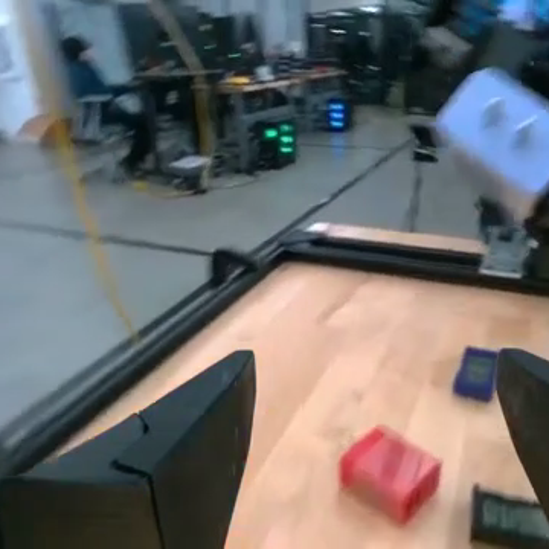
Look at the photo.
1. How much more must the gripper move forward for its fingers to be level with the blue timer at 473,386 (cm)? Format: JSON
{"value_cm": 28.1}
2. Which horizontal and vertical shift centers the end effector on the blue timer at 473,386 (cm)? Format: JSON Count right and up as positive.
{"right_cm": 11.5, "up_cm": -18.2}
